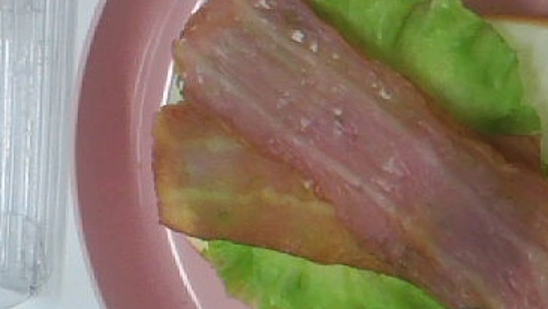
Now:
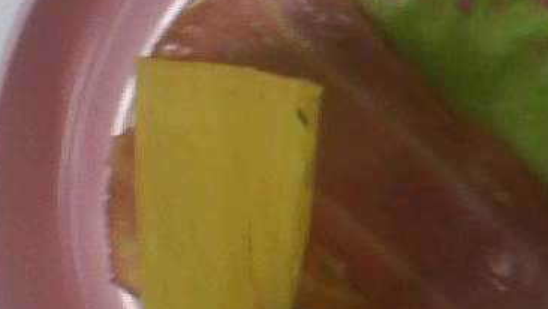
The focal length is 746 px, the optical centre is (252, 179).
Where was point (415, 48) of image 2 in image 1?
[343, 18]
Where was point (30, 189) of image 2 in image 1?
[106, 165]
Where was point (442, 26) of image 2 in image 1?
out of view
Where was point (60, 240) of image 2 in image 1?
[131, 204]
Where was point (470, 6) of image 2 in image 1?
out of view
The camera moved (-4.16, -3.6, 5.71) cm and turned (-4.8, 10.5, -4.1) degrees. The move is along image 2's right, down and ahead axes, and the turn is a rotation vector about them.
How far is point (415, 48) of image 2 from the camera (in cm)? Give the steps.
Same point in image 1: (343, 18)
Lens distortion: small
With the camera's turn undone = (343, 18) rotated by (4.8, -10.5, 4.1) degrees = (220, -45)
Disparity in x = 220 − 415 = -195 px
Pixels from centre = 220 − 252 = -32 px
Depth = (focal length × move right − pixels from centre × move ahead) ÷ disparity = (746 × (-4.16) − (-32) × 5.71) ÷ (-195) = (-3103.36 − (-182.72)) ÷ (-195) = -2920.64 ÷ (-195) = 15.0 cm
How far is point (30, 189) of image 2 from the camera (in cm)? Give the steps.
Same point in image 1: (106, 165)
Lens distortion: small
With the camera's turn undone = (106, 165) rotated by (4.8, -10.5, 4.1) degrees = (-40, 83)
Disparity in y = 83 − 189 = -106 px
Pixels from centre = 83 − 179 = -96 px
Depth = (focal length × move down − pixels from centre × move ahead) ÷ disparity = (746 × (-3.6) − (-96) × 5.71) ÷ (-106) = (-2685.6 − (-548.16)) ÷ (-106) = -2137.44 ÷ (-106) = 20.2 cm
